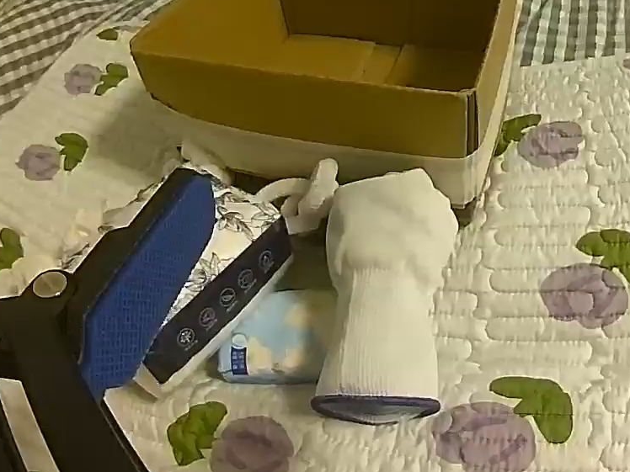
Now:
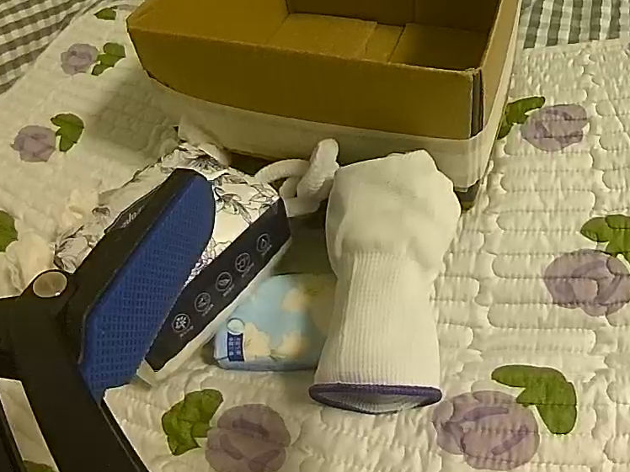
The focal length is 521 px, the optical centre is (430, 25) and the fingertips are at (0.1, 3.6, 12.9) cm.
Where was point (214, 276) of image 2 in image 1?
[217, 292]
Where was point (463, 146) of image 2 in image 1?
[460, 165]
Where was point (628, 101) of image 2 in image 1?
[623, 117]
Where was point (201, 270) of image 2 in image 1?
[205, 286]
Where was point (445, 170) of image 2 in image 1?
[443, 188]
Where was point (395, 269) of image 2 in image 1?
[394, 284]
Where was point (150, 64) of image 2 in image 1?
[152, 85]
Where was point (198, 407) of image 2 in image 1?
[203, 419]
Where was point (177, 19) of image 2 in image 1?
[179, 42]
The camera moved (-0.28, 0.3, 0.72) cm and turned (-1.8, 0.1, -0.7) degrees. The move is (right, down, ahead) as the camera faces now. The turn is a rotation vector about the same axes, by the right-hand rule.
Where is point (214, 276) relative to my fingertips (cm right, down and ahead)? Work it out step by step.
Same point in image 1: (217, 292)
Lens distortion: too large to triangulate
Depth by eye ≈ 20.8 cm
Right of the camera ≈ -10.1 cm
Down from the camera ≈ 11.8 cm
From the fingertips = (right, down, depth) - fingertips = (-10.1, 11.8, 20.8) - (0.1, 3.6, 12.9) = (-10.2, 8.2, 7.9) cm
Between the fingers? no
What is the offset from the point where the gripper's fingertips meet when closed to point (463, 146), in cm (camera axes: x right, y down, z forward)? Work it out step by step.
Same point in image 1: (460, 165)
Lens distortion: small
With the camera's turn undone = (460, 165) rotated by (1.8, -0.1, 0.7) degrees = (457, 148)
Parallax in x = 457 - 463 = -6 px, too small to triangulate
Depth by eye ≈ 26.1 cm
Right of the camera = (x - centre x) * depth / focal length = (463 - 430) * 26.1 / 521 = 1.7 cm
Down from the camera = (y - centre y) * depth / focal length = (146 - 25) * 26.1 / 521 = 6.1 cm
From the fingertips = (right, down, depth) - fingertips = (1.7, 6.1, 26.1) - (0.1, 3.6, 12.9) = (1.6, 2.5, 13.2) cm
Between the fingers? no
